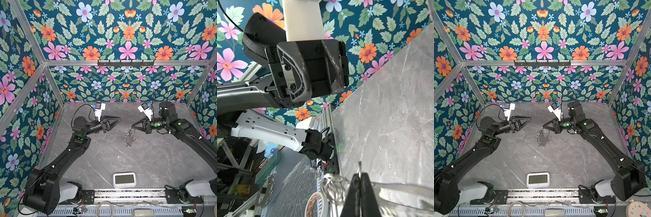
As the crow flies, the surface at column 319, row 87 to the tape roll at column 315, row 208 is 475 mm.
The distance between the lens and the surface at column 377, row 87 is 568 mm.
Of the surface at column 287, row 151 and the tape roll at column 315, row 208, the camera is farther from the surface at column 287, row 151.
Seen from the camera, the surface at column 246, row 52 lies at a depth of 258 mm.
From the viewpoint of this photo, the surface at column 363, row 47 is 642 mm away.
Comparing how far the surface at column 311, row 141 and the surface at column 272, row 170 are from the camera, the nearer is the surface at column 311, row 141.
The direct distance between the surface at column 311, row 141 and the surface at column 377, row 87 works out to 359 mm.
